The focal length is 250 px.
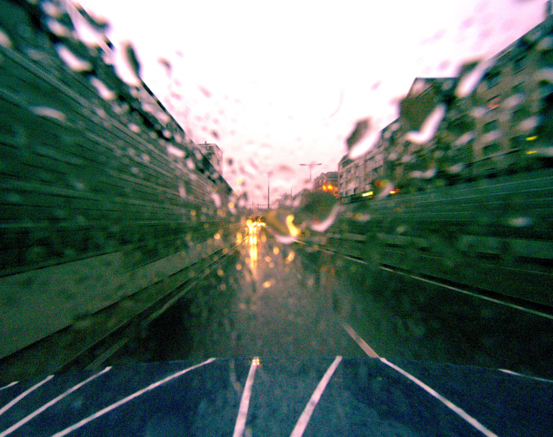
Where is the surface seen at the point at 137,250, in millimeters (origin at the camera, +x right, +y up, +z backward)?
(-3320, -768, -5529)

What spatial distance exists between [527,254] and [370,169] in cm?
5048

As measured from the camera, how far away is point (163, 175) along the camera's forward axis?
23.8 feet

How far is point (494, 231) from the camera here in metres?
15.7

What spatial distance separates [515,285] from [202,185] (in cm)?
1753

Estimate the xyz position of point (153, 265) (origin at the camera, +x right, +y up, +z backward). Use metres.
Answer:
(-3.38, -1.29, -6.35)

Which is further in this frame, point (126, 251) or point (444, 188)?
point (444, 188)

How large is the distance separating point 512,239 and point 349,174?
213ft

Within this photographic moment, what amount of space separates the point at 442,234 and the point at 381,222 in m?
9.61

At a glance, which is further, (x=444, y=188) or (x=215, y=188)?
(x=444, y=188)

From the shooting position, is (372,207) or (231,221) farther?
(372,207)

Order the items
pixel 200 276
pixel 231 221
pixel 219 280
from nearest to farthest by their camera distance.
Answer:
pixel 219 280 → pixel 200 276 → pixel 231 221

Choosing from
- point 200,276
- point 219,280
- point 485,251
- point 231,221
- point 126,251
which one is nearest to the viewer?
point 126,251

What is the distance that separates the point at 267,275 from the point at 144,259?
4.56 metres

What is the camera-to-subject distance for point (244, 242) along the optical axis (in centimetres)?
3296

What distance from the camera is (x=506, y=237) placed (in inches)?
593

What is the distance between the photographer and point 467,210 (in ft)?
58.3

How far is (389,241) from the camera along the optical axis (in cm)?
2725

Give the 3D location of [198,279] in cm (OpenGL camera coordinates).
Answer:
(-287, -219, -854)

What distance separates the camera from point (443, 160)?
39973mm

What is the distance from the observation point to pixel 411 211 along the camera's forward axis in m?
23.8

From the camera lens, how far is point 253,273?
9.61 m

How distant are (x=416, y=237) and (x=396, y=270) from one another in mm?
16299
